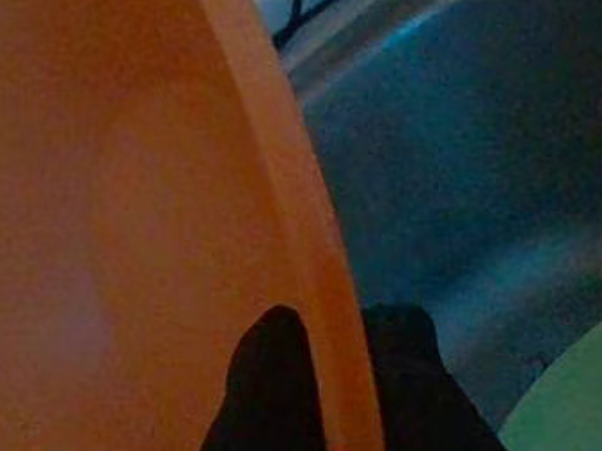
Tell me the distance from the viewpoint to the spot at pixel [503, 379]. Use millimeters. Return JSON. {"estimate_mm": 389}
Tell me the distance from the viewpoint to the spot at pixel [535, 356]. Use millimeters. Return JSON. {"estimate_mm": 390}
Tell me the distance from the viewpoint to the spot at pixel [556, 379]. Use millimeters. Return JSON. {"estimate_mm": 355}
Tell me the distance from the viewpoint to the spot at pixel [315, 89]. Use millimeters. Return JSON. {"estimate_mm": 392}
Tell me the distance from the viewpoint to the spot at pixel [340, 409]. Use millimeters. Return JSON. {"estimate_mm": 65}
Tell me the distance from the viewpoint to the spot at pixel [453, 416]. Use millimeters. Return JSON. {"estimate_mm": 69}
